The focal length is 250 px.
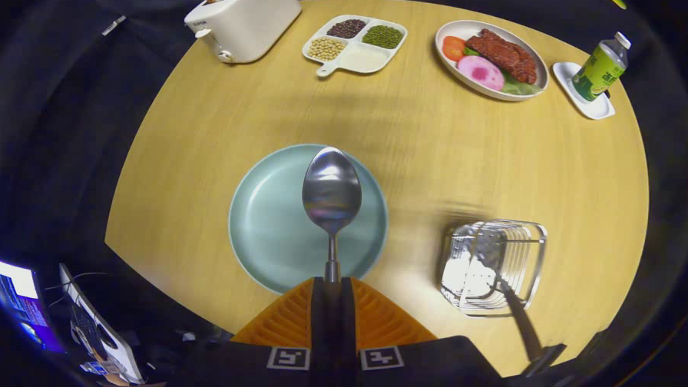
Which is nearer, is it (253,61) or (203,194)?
(203,194)

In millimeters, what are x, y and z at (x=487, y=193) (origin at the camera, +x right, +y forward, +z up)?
(177, 273, -2)

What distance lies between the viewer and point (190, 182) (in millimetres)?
361

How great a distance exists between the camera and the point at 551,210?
24.7 cm

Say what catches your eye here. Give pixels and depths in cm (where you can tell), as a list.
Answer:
- utensil handle (520, 322)
- spoon (332, 192): 15.7 cm
- wire cutlery holder (492, 266)
- plate (268, 219): 31.2 cm

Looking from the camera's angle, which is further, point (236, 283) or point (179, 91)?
point (179, 91)

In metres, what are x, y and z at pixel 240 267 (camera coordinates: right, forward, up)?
(-0.141, 0.313, -0.119)

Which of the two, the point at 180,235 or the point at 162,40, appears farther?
the point at 162,40

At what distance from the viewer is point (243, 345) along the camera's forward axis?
0.066 metres

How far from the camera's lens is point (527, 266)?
0.790 feet

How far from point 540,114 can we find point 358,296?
38.0cm

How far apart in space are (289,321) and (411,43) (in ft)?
1.501

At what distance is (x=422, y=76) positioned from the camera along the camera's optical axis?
0.326 m

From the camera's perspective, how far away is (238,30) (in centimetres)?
30.6

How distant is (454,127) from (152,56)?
1.008 meters

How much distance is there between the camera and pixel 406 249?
0.921 ft

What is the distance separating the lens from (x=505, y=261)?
0.246 m

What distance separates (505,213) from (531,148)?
113mm
